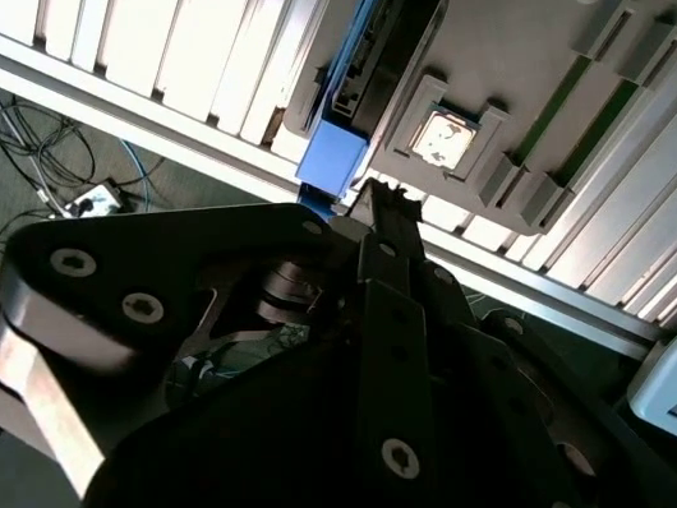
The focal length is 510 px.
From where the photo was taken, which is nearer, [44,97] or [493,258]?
[44,97]

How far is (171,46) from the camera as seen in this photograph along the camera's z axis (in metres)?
0.33

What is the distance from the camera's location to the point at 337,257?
0.12 meters

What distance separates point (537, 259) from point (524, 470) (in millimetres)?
354

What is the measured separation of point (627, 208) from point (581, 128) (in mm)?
82

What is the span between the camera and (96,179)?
128.0cm

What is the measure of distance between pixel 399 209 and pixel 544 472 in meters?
0.09

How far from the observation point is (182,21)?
1.044ft

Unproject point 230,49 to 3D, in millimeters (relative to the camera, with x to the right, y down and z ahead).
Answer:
(-70, -133, 327)

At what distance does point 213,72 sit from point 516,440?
0.32 meters

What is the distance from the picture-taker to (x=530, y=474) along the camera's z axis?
0.235 ft

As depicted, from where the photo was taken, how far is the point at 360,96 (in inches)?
7.38

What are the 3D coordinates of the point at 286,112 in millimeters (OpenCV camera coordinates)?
(-35, -95, 340)

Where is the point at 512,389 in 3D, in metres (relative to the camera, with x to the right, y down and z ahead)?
(0.031, 0.024, 0.088)

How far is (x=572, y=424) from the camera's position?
10.3cm

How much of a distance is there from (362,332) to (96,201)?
1.36m

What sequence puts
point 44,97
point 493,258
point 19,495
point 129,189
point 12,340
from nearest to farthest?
point 12,340 < point 44,97 < point 493,258 < point 129,189 < point 19,495

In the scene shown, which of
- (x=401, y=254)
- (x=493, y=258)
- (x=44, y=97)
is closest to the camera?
(x=401, y=254)

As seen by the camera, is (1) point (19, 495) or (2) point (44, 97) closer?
(2) point (44, 97)

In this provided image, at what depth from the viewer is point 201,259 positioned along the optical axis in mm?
90

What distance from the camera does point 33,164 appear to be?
1.26m

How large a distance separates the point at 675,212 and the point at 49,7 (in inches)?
18.01

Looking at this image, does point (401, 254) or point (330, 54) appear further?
point (330, 54)
